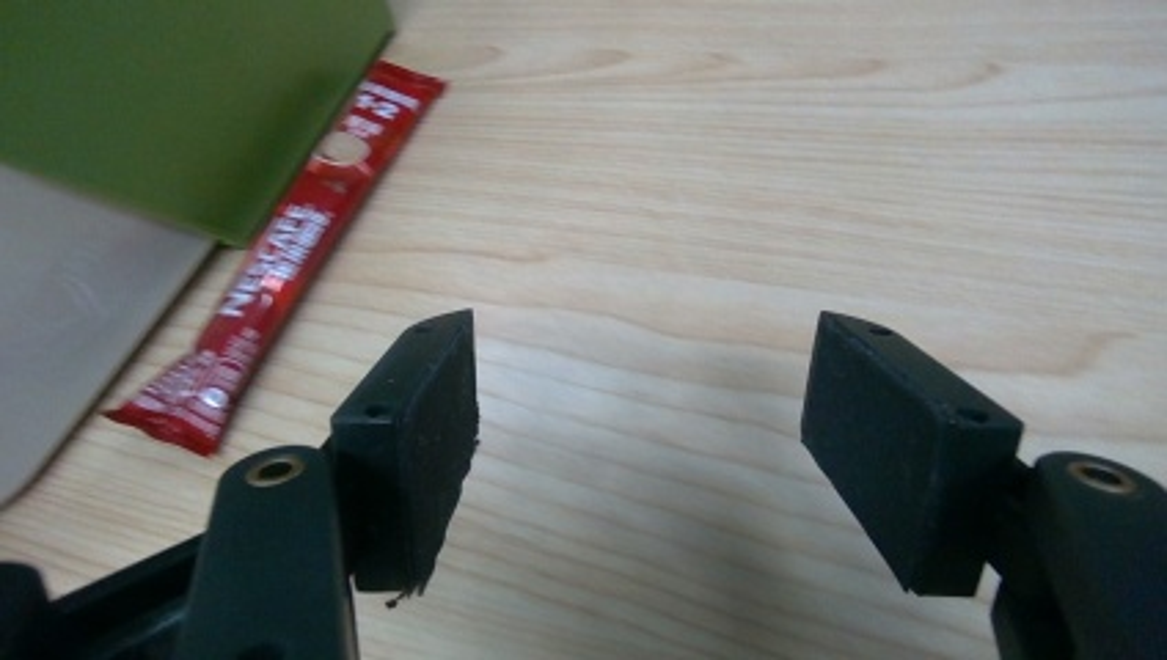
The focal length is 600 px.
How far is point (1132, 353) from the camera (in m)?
0.130
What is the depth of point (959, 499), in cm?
6.9
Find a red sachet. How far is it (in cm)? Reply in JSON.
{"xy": [180, 408], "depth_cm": 14.8}
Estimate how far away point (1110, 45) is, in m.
0.180
